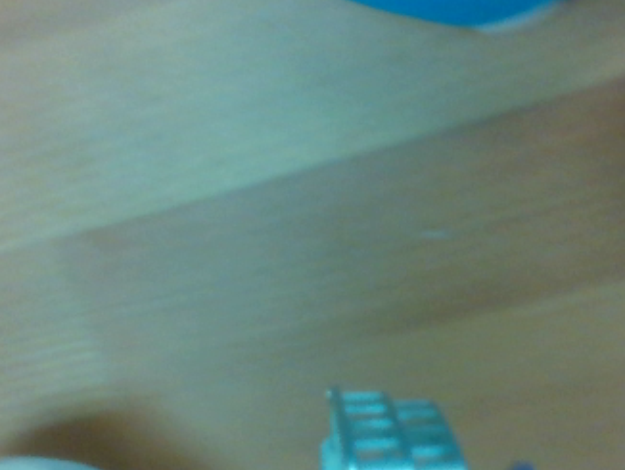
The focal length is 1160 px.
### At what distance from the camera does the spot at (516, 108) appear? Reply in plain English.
The spot at (516, 108) has a depth from the camera of 25 cm.

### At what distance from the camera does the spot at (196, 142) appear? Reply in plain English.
The spot at (196, 142) has a depth from the camera of 25 cm.

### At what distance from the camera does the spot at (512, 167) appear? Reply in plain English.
The spot at (512, 167) has a depth from the camera of 25 cm.

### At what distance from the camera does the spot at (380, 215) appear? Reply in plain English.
The spot at (380, 215) has a depth from the camera of 25 cm.

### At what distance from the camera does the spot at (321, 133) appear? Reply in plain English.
The spot at (321, 133) has a depth from the camera of 25 cm.

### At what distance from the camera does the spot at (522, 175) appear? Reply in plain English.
The spot at (522, 175) has a depth from the camera of 25 cm.

